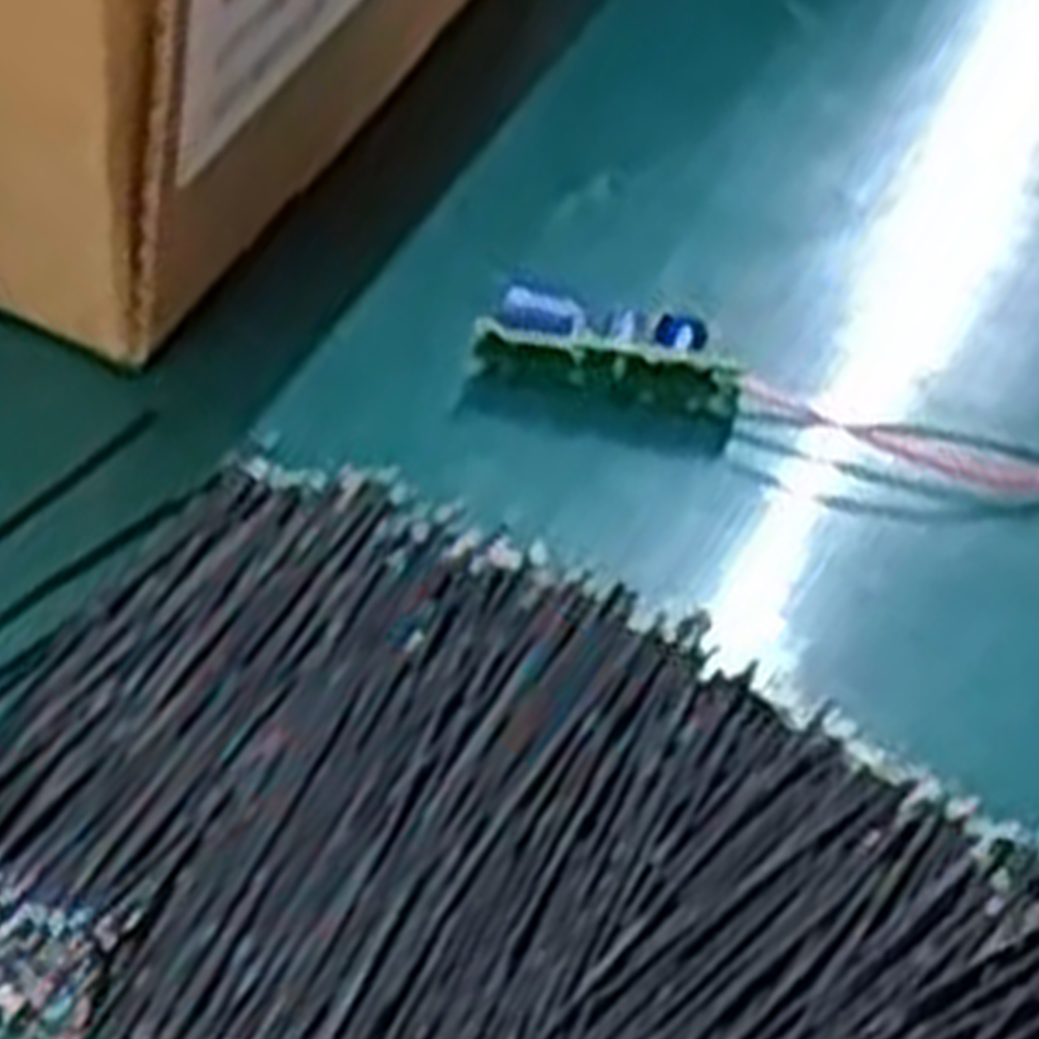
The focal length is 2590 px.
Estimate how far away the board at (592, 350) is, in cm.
41.2
